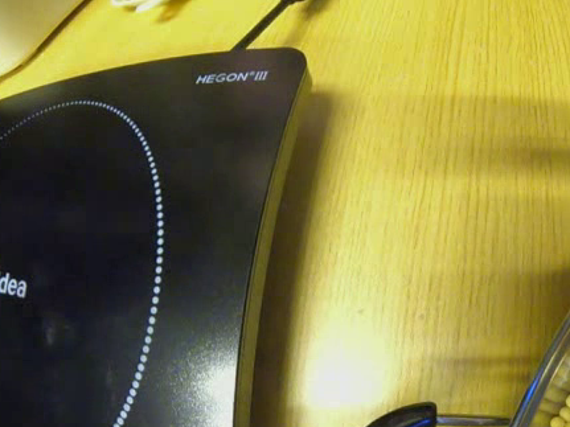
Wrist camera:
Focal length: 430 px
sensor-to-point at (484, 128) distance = 7.3 in
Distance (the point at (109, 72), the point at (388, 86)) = 6.1 in
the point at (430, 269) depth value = 6.7 in
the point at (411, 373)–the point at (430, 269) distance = 2.0 in
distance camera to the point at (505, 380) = 5.6 in
